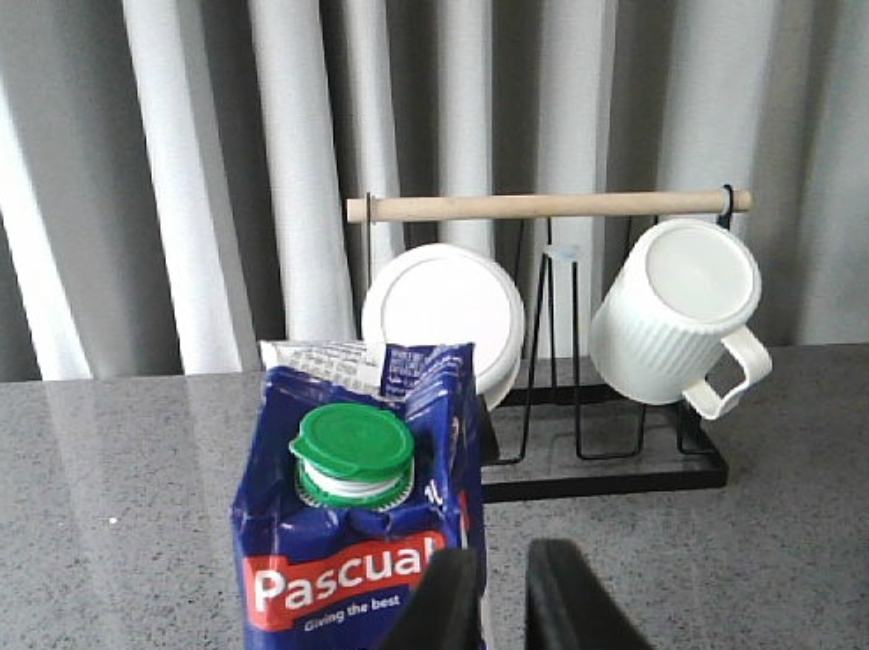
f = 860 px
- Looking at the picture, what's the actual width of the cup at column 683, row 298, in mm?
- 101 mm, roughly.
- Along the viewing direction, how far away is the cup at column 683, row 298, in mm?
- Depth: 480 mm.
